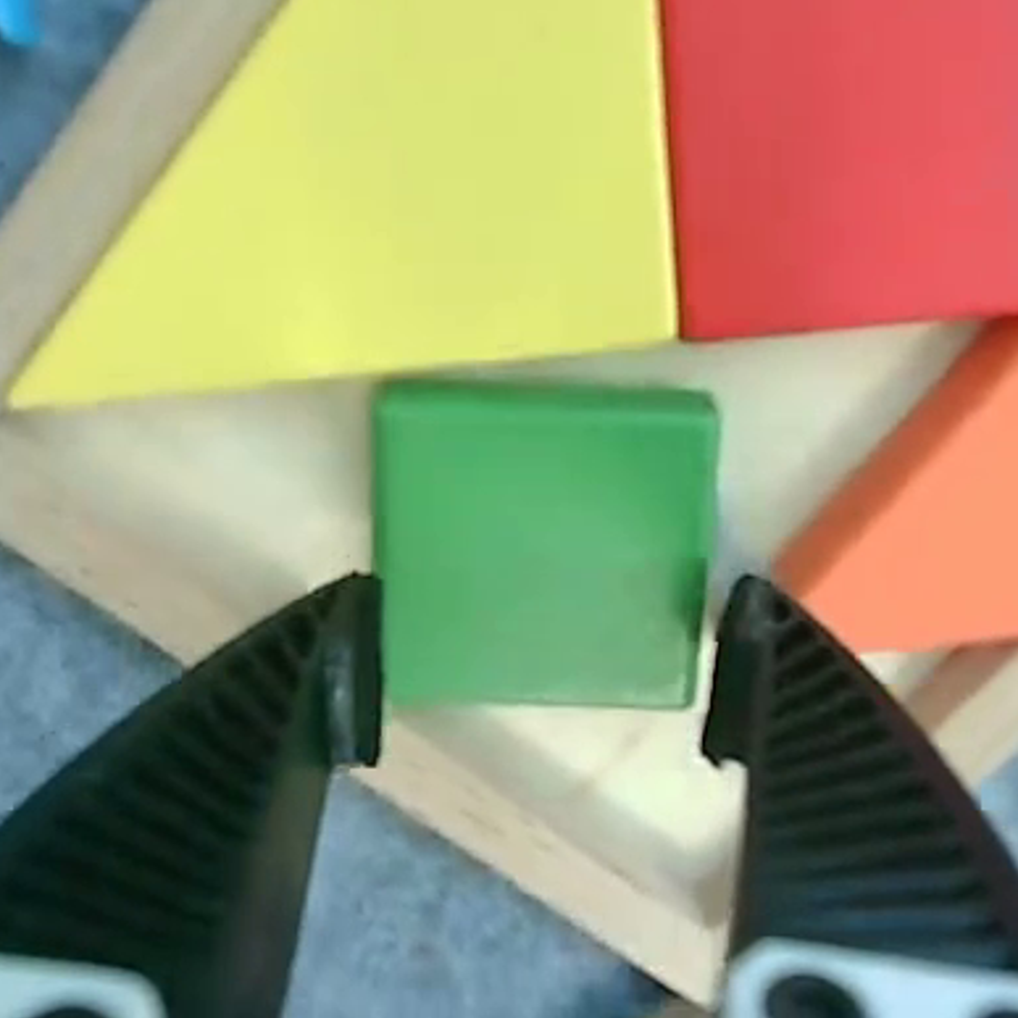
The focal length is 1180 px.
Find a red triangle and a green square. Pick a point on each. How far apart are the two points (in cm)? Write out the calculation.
Red triangle: pixel (906, 46), depth: about 10.9 cm
Green square: pixel (545, 543), depth: about 12.4 cm
Gap in the image plane: about 5.7 cm
Depth gap = 12.4 - 10.9 = 1.5 cm
Total distance = sqrt(gap in the image plane^2 + depth gap^2) = sqrt(5.7^2 + 1.5^2) = 5.9 cm
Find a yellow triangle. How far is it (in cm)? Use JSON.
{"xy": [437, 153], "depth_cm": 11.2}
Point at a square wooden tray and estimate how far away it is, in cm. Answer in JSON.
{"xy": [90, 527], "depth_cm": 12.6}
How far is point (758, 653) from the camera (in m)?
0.107
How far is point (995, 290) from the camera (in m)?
0.115
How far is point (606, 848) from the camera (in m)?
0.139
